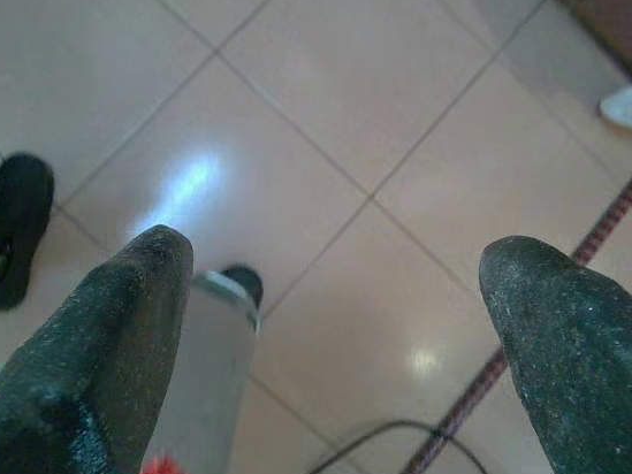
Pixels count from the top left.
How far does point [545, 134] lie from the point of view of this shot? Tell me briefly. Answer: I'd say 0.724 m.
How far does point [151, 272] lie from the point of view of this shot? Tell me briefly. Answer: I'd say 0.076 m.
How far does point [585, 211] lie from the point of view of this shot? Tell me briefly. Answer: I'd say 0.731 m.
